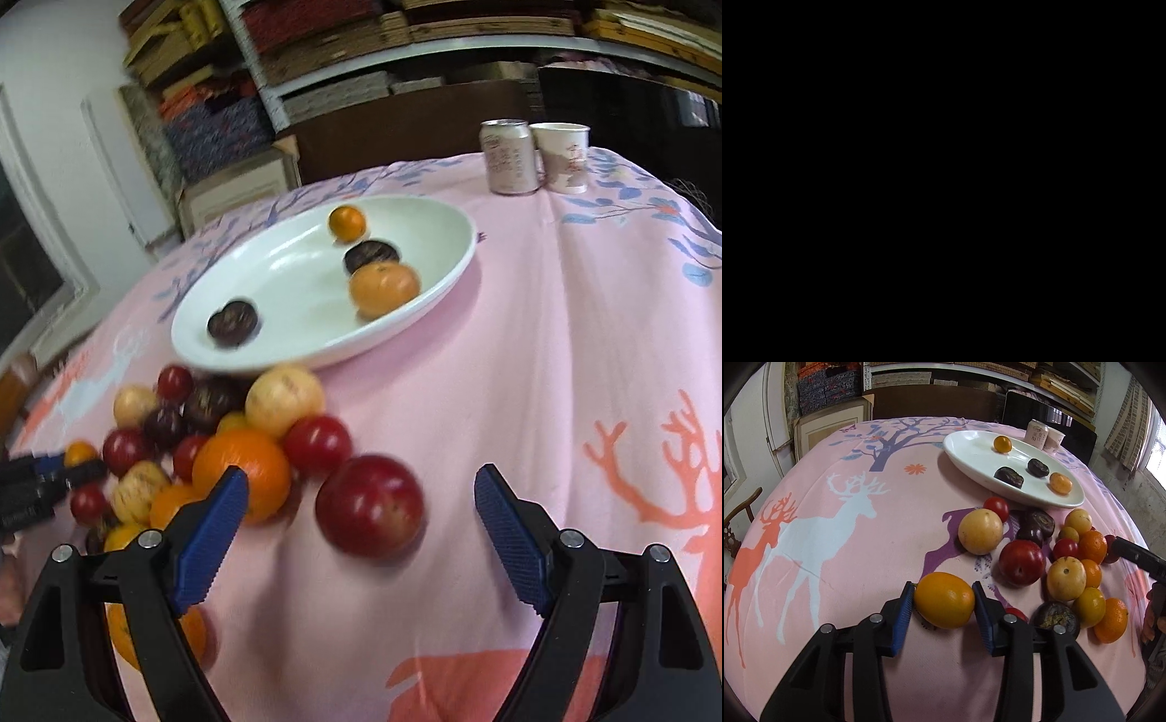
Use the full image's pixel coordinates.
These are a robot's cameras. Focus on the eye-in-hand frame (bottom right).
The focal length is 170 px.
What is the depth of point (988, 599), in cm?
9.4
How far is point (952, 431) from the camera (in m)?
0.380
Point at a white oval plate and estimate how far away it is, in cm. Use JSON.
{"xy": [973, 445], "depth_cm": 29.0}
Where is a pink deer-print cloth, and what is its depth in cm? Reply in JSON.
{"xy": [834, 542], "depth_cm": 14.3}
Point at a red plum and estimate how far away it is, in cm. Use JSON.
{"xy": [1021, 562], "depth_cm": 11.7}
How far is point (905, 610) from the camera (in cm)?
9.0
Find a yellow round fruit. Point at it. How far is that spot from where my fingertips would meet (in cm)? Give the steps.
Where the fingertips would meet: at (942, 588), depth ≈ 13.1 cm
Yellow round fruit: at (980, 532), depth ≈ 13.4 cm
Ahead = object depth - fingertip depth = 13.4 - 13.1 = 0.3 cm
Right of the fingertips ≈ 3.1 cm
Down from the fingertips ≈ -4.5 cm
Straight-line distance = sqrt(ahead^2 + right^2 + down^2) = sqrt(0.3^2 + 3.1^2 + (-4.5)^2) = 5.5 cm
